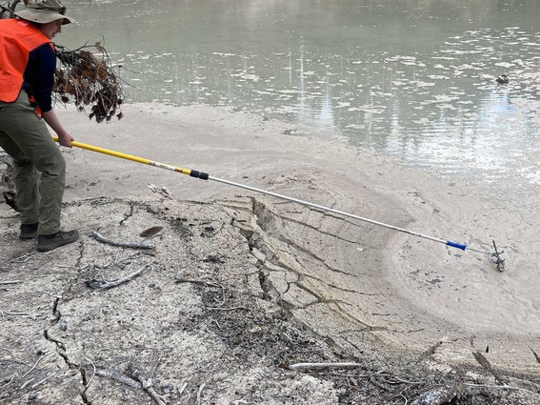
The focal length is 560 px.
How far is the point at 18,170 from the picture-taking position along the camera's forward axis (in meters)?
3.83

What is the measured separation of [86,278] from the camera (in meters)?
3.39

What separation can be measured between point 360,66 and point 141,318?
308 inches

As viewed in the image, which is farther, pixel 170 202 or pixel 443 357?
pixel 170 202

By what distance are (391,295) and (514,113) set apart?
4424mm

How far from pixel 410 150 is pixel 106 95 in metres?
3.26

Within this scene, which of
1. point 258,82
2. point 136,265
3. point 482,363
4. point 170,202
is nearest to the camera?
point 482,363

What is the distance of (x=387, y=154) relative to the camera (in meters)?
6.06

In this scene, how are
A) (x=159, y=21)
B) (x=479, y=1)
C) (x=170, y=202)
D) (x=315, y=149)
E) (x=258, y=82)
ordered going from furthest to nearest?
1. (x=479, y=1)
2. (x=159, y=21)
3. (x=258, y=82)
4. (x=315, y=149)
5. (x=170, y=202)

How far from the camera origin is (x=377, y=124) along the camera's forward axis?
6943 mm

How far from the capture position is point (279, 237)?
174 inches

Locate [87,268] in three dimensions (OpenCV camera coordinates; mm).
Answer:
(-1134, 406, 3508)

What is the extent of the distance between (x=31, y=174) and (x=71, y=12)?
15.9 metres

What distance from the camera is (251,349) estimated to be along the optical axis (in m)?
2.77

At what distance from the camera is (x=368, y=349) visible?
291 centimetres

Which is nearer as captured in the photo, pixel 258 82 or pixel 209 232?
pixel 209 232

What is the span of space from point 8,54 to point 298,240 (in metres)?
2.41

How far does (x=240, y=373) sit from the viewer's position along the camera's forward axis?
2.59 m

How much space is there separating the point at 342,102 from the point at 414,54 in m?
3.70

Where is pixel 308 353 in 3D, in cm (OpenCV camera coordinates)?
(19, 73, 276)

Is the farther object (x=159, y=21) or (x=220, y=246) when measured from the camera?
(x=159, y=21)

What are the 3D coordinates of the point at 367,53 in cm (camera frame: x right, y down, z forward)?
(192, -293, 1086)

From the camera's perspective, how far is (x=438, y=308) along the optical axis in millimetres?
3780
